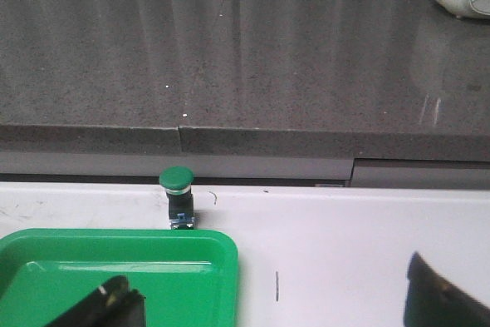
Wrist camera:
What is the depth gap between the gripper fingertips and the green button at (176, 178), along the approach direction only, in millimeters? 334 mm.
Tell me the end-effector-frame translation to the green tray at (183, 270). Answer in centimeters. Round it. Left 9 cm / down 17 cm / forward 29 cm.
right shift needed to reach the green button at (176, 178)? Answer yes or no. No.
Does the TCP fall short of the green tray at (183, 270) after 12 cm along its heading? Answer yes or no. Yes.
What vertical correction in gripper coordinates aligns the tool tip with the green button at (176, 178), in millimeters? Down 77 mm.
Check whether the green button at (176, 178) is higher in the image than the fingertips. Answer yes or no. Yes.
